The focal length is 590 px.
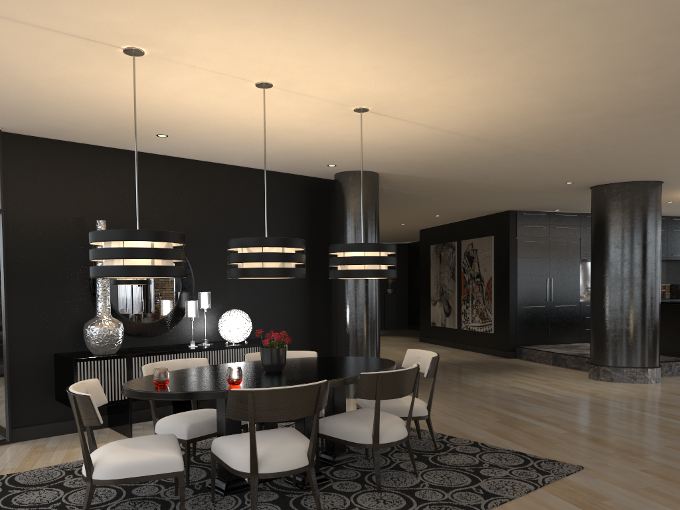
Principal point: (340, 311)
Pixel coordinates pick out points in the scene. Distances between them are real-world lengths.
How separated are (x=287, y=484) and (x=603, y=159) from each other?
5.01 metres

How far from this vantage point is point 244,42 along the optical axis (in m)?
3.32

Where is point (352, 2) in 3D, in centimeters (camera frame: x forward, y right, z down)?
(286, 6, -151)

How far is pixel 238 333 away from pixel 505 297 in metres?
6.42

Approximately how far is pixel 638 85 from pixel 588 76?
1.52 ft

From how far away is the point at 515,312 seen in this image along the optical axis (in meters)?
10.9

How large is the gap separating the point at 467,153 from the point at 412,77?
7.93 feet

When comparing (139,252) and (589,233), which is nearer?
(139,252)

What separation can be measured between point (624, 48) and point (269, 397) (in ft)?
9.47

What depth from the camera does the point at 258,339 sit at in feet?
21.8

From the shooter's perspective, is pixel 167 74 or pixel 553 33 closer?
pixel 553 33

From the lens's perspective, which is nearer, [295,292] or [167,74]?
[167,74]

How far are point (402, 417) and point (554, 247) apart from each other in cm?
765

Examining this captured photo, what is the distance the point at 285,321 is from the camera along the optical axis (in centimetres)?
711

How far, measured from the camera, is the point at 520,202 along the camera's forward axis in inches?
387

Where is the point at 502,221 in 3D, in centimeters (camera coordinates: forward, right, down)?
(1096, 304, -168)

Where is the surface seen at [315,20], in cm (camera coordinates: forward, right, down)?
(305, -13, -151)

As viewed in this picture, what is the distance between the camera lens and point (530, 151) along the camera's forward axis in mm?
6082

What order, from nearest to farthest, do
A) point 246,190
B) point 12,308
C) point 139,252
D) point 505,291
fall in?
point 139,252 → point 12,308 → point 246,190 → point 505,291

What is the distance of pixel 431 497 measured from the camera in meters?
3.71

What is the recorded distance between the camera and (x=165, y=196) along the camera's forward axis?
607 centimetres

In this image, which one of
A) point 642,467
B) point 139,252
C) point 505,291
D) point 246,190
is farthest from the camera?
point 505,291

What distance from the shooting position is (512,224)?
10.8 metres
